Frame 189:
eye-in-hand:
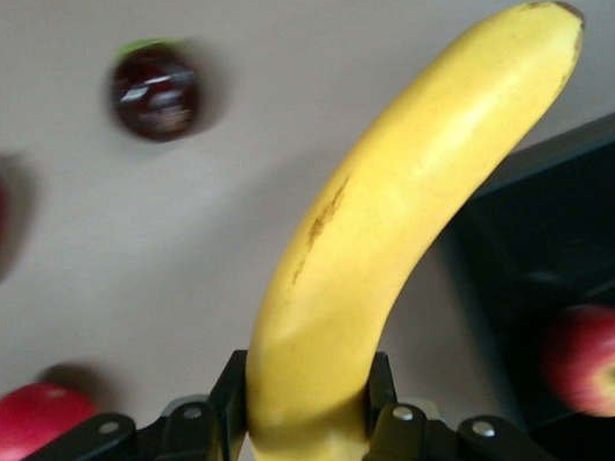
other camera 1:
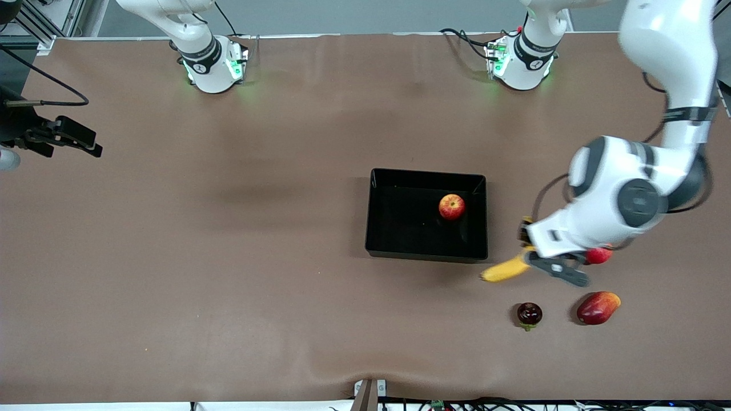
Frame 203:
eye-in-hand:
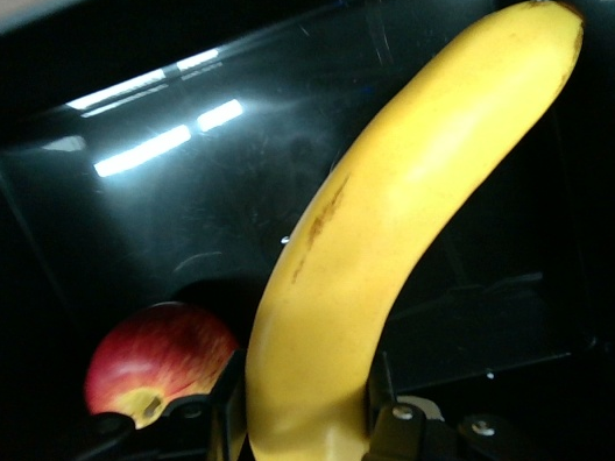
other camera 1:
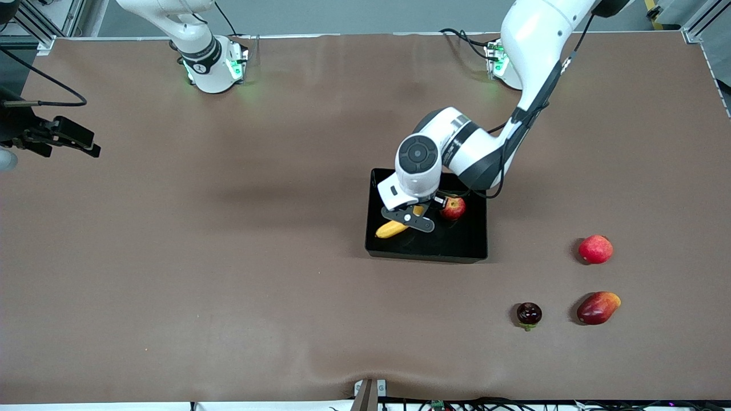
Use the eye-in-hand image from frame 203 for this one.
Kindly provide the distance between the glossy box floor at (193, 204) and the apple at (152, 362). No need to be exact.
About 3 inches.
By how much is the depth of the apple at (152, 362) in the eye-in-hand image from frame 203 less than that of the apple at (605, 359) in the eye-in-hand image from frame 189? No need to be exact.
3 inches.
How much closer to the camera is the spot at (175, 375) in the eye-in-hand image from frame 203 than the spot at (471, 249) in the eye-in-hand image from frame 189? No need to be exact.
5 inches.
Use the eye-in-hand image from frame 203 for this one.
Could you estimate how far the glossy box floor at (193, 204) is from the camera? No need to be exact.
About 10 inches.
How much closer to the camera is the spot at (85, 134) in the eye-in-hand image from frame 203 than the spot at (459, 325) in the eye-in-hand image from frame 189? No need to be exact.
4 inches.
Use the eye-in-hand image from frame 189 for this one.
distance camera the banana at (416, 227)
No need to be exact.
About 5 inches.
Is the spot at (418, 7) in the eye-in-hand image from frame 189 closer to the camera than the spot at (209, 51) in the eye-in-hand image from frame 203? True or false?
False.
